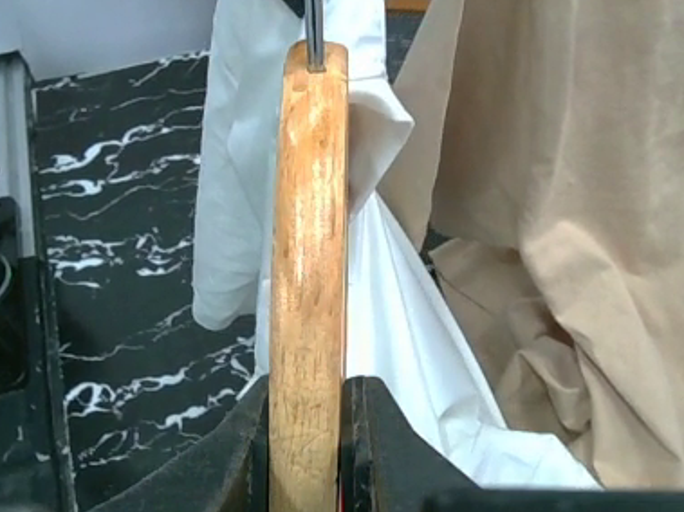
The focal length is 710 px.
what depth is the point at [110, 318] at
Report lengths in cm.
55.8 cm
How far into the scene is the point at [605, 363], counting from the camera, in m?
0.392 m
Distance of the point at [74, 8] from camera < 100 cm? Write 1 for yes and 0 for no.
1
